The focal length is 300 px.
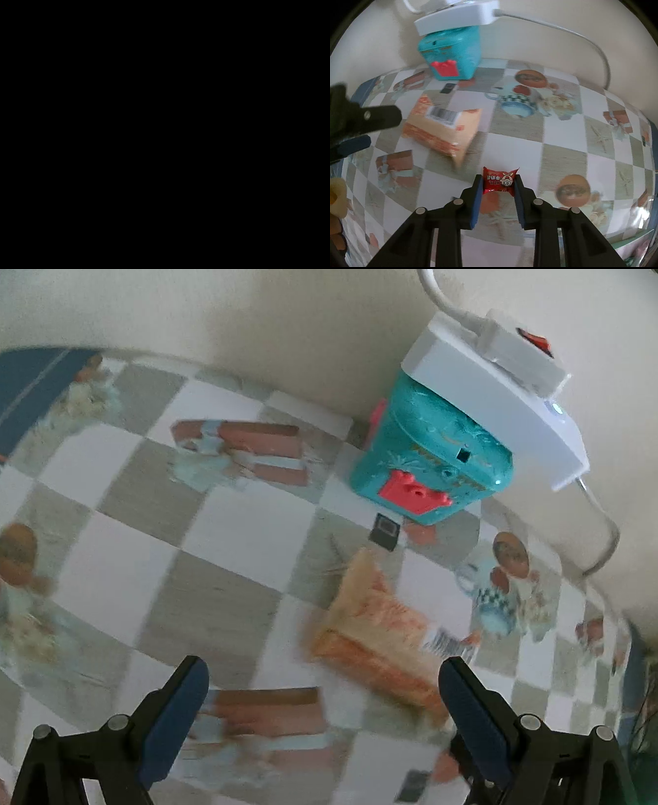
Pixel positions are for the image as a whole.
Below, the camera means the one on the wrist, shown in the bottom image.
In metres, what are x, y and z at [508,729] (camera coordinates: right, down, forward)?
(0.050, 0.051, 0.060)

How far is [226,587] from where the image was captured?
0.514 feet

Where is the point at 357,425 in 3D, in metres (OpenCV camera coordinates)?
(0.023, -0.089, 0.232)

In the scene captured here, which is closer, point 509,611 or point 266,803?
point 266,803

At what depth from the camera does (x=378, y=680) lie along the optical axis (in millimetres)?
140

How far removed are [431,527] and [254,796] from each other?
0.214 metres

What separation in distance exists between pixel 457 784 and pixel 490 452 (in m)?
0.220

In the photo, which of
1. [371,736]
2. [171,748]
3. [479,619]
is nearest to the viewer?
[171,748]

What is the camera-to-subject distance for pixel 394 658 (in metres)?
0.136

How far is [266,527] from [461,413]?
5.04 inches

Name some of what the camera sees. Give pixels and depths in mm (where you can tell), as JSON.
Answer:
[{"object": "plain cream wall", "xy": [274, 301]}, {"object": "teal toy chest", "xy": [427, 454], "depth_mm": 143}, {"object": "orange snack box", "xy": [372, 631], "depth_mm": 138}]

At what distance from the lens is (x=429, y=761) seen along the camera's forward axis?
0.150 meters

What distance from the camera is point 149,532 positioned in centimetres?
15.3

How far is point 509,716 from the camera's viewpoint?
6.5cm

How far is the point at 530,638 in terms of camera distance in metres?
0.215

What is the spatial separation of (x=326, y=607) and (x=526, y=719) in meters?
0.124

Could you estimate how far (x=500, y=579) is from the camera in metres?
0.225

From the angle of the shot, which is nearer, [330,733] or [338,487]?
[330,733]
